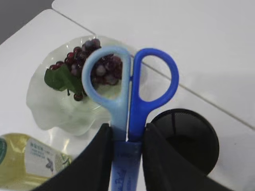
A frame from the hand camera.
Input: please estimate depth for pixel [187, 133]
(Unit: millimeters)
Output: 300 mm
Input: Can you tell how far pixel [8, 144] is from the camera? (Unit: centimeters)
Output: 23 cm
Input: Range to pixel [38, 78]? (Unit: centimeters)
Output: 41 cm
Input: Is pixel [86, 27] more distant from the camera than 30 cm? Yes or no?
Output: yes
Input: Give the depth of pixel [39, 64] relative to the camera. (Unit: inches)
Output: 19 in
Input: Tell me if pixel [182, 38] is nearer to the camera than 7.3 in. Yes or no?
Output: no
